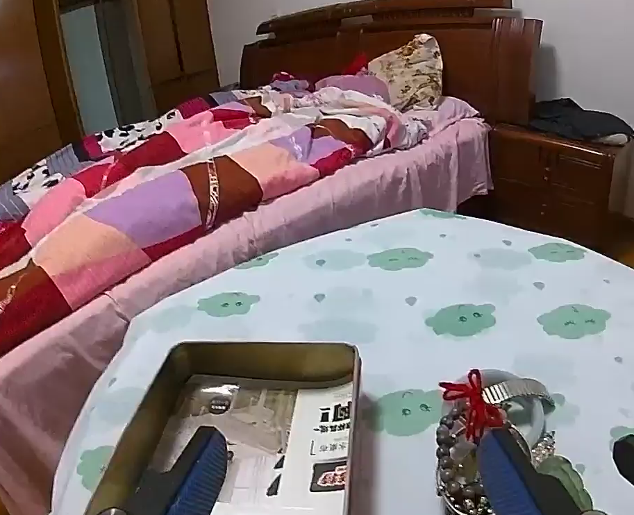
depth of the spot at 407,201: 1.33 m
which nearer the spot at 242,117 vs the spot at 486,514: the spot at 486,514
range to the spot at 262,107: 1.64 m
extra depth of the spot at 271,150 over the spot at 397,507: 1.00 m
